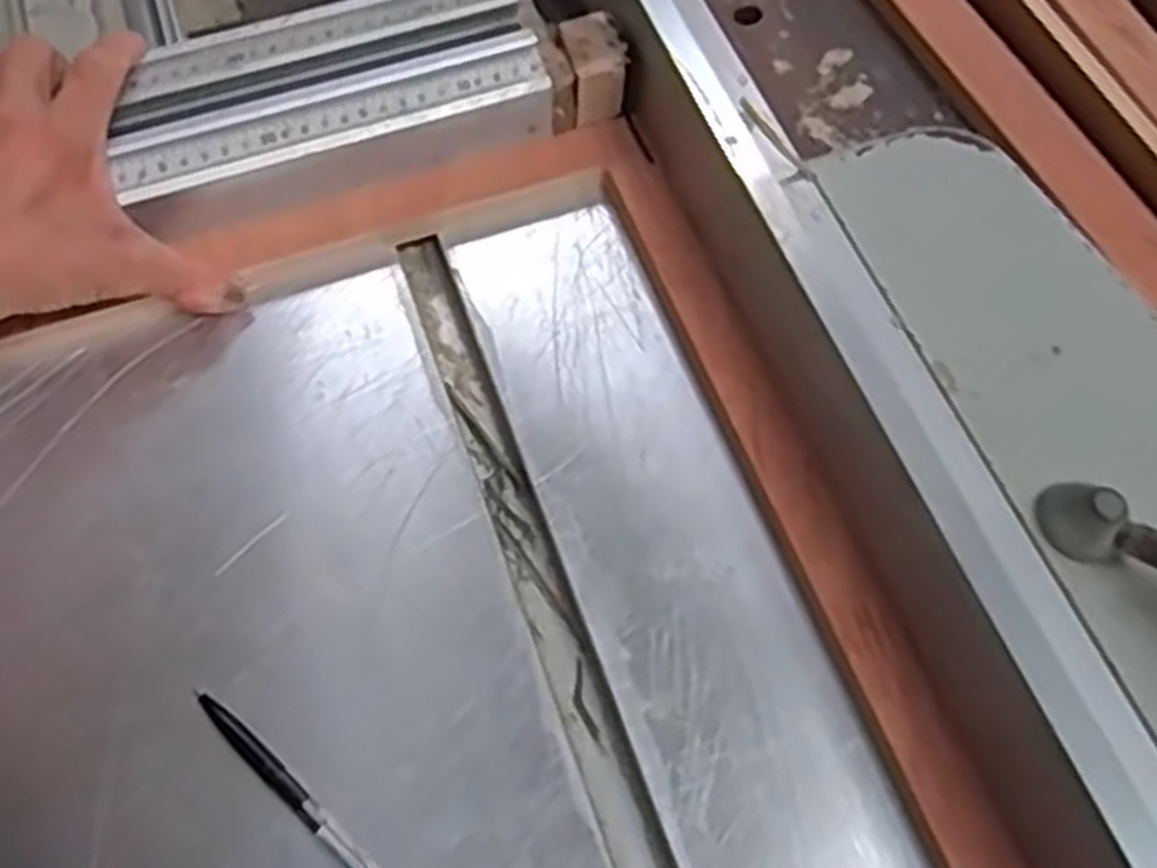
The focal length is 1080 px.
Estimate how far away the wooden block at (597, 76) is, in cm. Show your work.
Edge pixels: (587, 14), (608, 120)
Real size ≈ 5.8 cm
Apparent size = sqrt((608 - 587)^2 + (120 - 14)^2) = 108 px
Depth = focal length * real size / apparent size = 1080 * 5.8 / 108 = 58.0 cm
